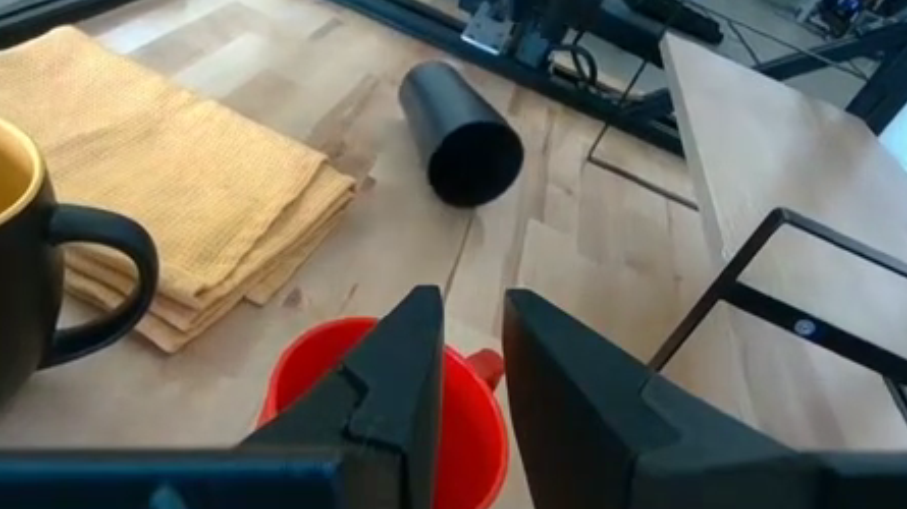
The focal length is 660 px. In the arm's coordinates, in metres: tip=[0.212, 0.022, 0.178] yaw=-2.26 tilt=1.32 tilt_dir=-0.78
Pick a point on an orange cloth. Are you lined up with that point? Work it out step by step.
Orange cloth: pixel (155, 184)
Where the gripper would land if lowered vertically: below the picture
Offset right in the picture ≈ -0.110 m
Offset up in the picture ≈ 0.244 m
Picture right, in the arm's axes = (cos(yaw), sin(yaw)) = (cos(-2.26), sin(-2.26)) = (-0.636, -0.772)
Picture up, in the arm's axes = (-sin(yaw), cos(yaw)) = (0.772, -0.636)
Move = offset right × picture right + offset up × picture up = -0.110 × (-0.636, -0.772) + 0.244 × (0.772, -0.636) = (0.258, -0.070) m
Target = tip + move = (0.212, 0.022) + (0.258, -0.070) = (0.470, -0.048) m
Length of the move = √(0.258² + (-0.070)²) = 0.267 m
Lined up (within 0.02 m)? 0.267 ≥ 0.02, so no
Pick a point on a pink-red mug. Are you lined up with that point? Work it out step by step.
Pink-red mug: pixel (469, 450)
Where the gripper would land if lowered vertically: below the picture
Offset right in the picture ≈ 0.049 m
Offset up in the picture ≈ 0.058 m
Picture right, in the arm's axes = (cos(yaw), sin(yaw)) = (cos(-2.26), sin(-2.26)) = (-0.636, -0.772)
Picture up, in the arm's axes = (-sin(yaw), cos(yaw)) = (0.772, -0.636)
Move = offset right × picture right + offset up × picture up = 0.049 × (-0.636, -0.772) + 0.058 × (0.772, -0.636) = (0.014, -0.075) m
Target = tip + move = (0.212, 0.022) + (0.014, -0.075) = (0.226, -0.053) m
Length of the move = √(0.014² + (-0.075)²) = 0.076 m
Lined up (within 0.02 m)? 0.076 ≥ 0.02, so no
